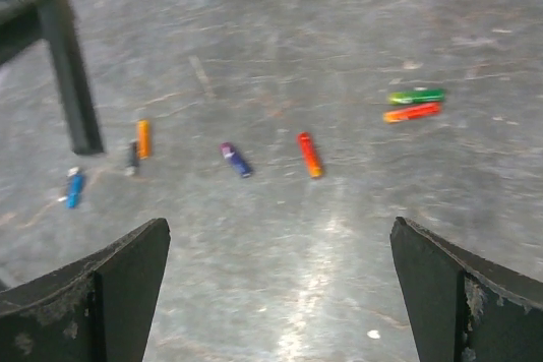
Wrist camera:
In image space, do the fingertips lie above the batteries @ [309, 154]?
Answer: No.
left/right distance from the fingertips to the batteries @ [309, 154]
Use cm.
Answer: Estimate: 2.7 centimeters right.
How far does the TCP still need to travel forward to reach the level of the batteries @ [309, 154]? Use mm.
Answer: The batteries @ [309, 154] is 161 millimeters ahead.
